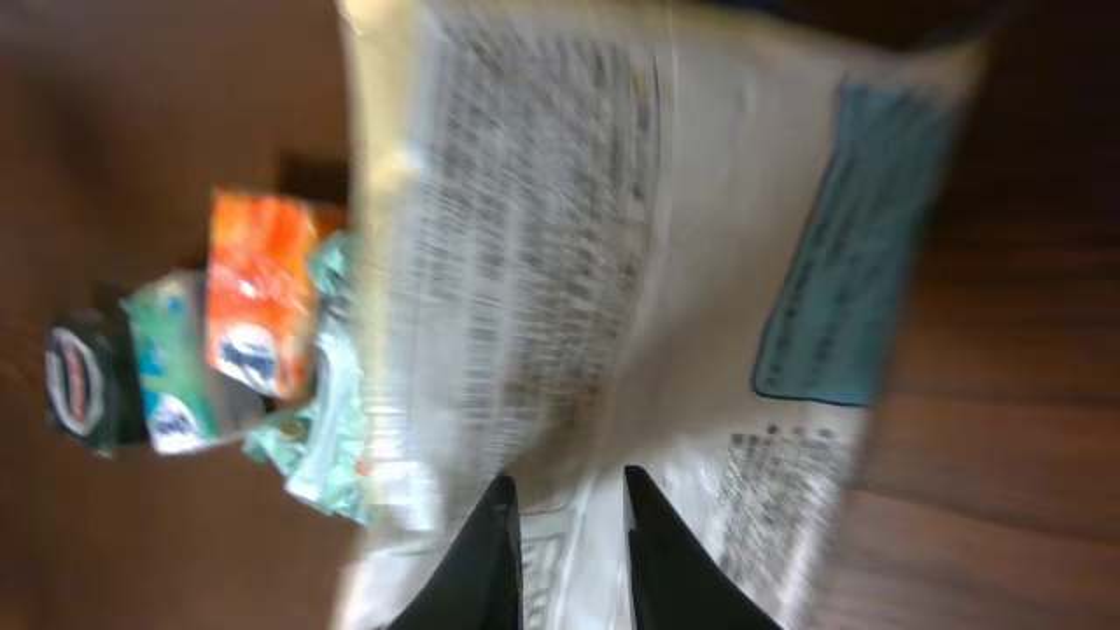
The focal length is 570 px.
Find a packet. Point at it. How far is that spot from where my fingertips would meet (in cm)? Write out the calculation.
Where the fingertips would meet: pixel (553, 521), depth ≈ 9.5 cm
Packet: pixel (200, 405), depth ≈ 23.1 cm
Forward = object depth - fingertip depth = 23.1 - 9.5 = 13.6 cm
Right of the fingertips ≈ -14.5 cm
Down from the fingertips ≈ 0.3 cm
Straight-line distance = √(forward² + right² + down²) = √(13.6² + (-14.5)² + 0.3²) = 19.9 cm
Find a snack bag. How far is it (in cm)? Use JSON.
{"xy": [270, 228], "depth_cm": 20.2}
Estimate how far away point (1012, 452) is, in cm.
13.0
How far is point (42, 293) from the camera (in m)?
0.348
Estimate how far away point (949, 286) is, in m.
0.133
